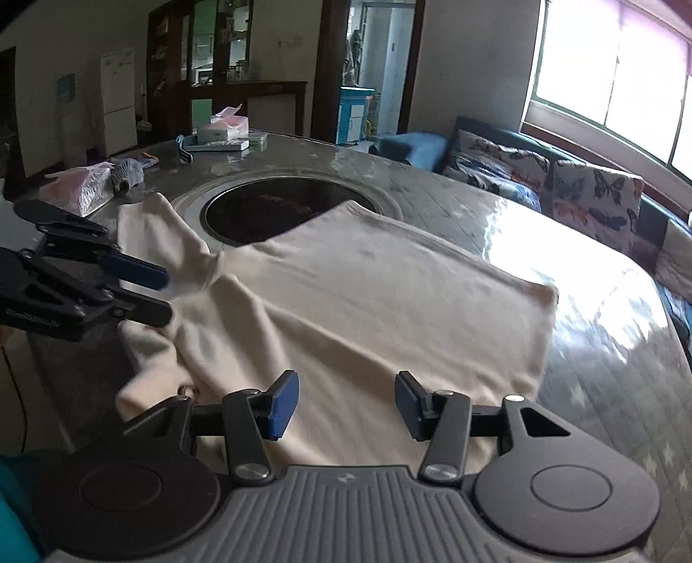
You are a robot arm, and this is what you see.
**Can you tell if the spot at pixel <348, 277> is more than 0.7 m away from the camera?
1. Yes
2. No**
2

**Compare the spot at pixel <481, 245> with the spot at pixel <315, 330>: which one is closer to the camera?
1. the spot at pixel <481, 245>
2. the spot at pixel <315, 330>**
2

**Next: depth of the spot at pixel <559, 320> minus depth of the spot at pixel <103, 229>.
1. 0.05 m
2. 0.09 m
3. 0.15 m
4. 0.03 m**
2

